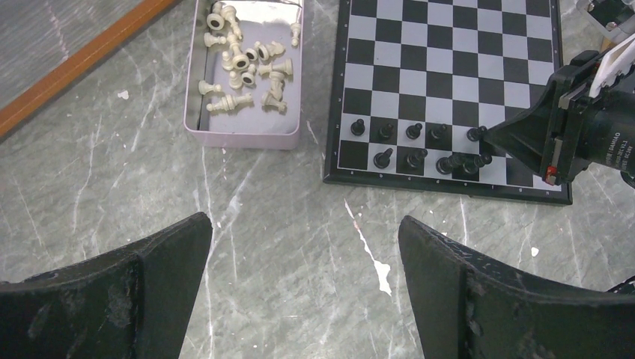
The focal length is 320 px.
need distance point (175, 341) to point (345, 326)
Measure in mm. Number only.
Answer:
255
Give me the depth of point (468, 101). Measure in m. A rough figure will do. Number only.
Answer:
0.37
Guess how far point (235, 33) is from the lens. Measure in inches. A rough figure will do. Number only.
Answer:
15
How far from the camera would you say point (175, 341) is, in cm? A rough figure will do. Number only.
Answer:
11
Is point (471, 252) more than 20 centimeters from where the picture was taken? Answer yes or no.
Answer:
no
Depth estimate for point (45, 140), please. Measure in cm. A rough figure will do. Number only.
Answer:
36
